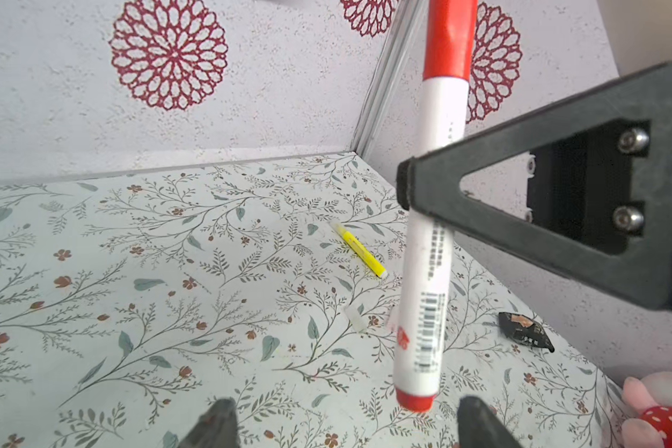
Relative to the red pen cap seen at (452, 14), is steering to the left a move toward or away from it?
Away from

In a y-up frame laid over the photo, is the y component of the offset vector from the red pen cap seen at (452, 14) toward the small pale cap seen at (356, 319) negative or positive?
Negative

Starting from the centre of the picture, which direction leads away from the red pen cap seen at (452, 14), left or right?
Left

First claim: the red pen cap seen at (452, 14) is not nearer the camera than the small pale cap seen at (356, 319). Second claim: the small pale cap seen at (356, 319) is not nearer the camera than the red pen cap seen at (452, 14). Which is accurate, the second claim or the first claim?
The second claim

